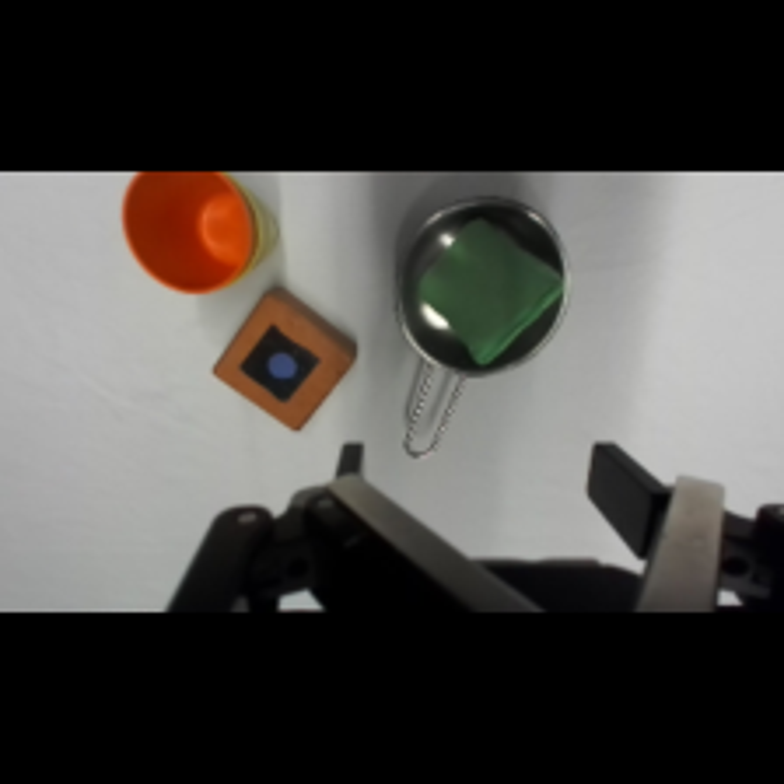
> In the real world, how wide is the block? A rough figure will do. Use a full sentence.
A gripper closing on the block needs an opening of about 0.09 m.
> Find the depth of the orange cup. A rough figure will do. Use a full sentence.
The distance between the camera and the orange cup comes out to 0.34 m.
> depth of the block
A rough figure will do. Tell me briefly.
The depth of the block is 0.36 m.
